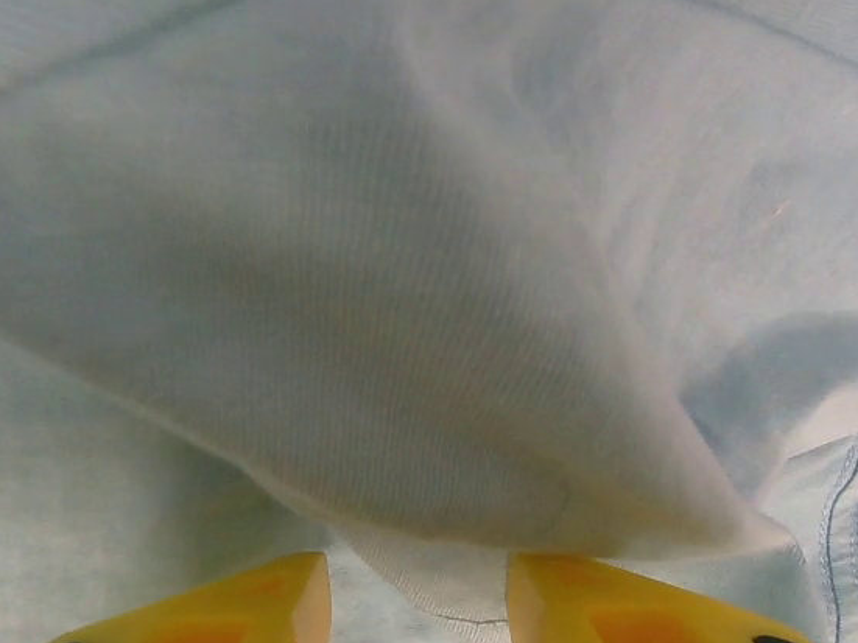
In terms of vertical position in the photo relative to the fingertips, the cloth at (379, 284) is further up.
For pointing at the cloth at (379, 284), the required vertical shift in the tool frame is up.
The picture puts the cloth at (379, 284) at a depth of 3 inches.
